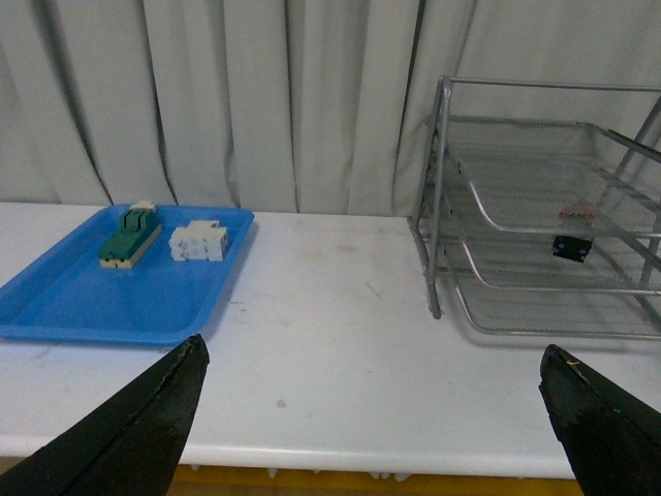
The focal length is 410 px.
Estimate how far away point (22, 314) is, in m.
0.501
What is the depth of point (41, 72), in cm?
61.5
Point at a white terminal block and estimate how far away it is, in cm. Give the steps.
Pixel: (199, 241)
Edges: (168, 241), (228, 241)
Size in the image = 228 − 168 = 60 px
True size ≈ 8.6 cm
Depth = focal length × true size ÷ size in the image = 410 × 8.6 ÷ 60 = 58.8 cm
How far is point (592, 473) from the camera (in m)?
0.082
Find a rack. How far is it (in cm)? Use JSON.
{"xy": [440, 208], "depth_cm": 51.9}
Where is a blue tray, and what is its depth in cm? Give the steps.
Pixel: (62, 301)
Edges: (21, 271), (228, 277)
Size in the image = √((228 − 21)² + (277 − 271)²) = 207 px
True size ≈ 27.3 cm
Depth = focal length × true size ÷ size in the image = 410 × 27.3 ÷ 207 = 54.1 cm
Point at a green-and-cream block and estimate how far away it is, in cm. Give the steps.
Pixel: (129, 237)
Edges: (117, 228), (146, 250)
Size in the image = √((146 − 117)² + (250 − 228)²) = 36 px
True size ≈ 5.7 cm
Depth = focal length × true size ÷ size in the image = 410 × 5.7 ÷ 36 = 64.9 cm
